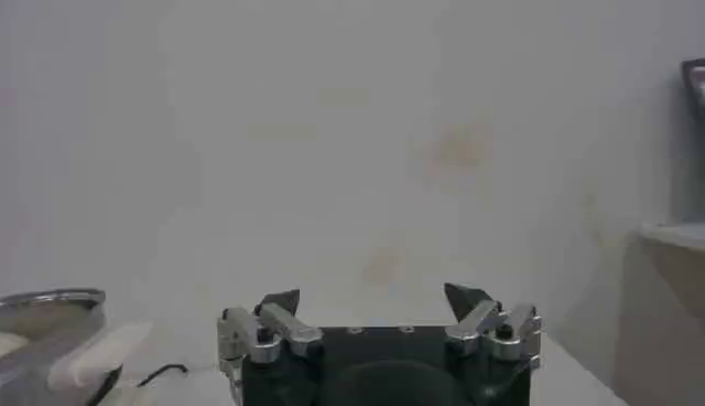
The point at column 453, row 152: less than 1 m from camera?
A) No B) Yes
B
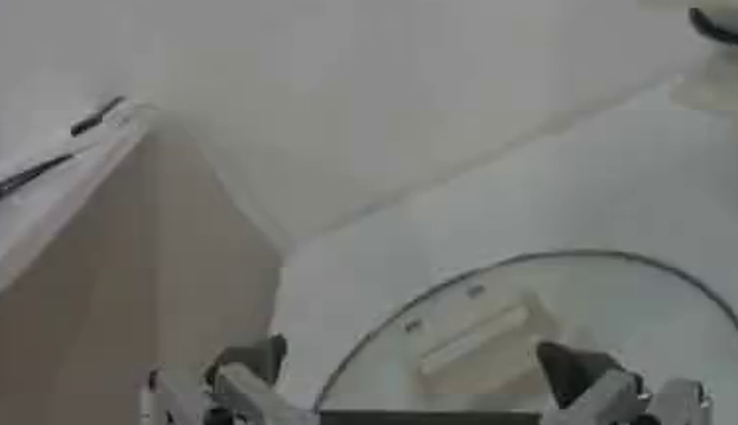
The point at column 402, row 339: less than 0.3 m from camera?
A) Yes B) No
B
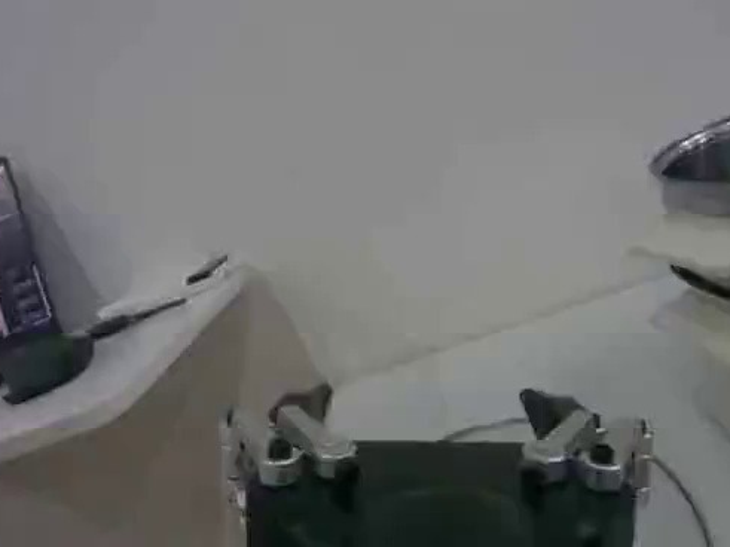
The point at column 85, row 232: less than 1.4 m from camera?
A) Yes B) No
A
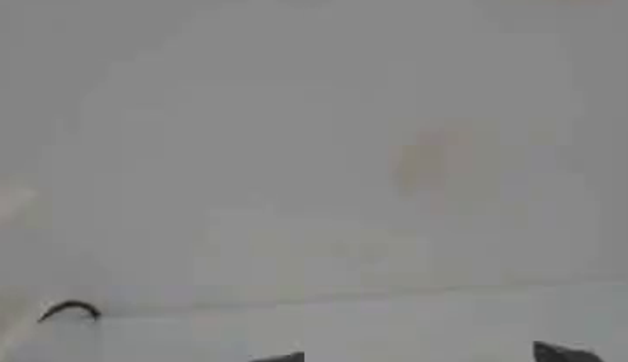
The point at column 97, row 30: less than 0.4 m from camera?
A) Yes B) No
B
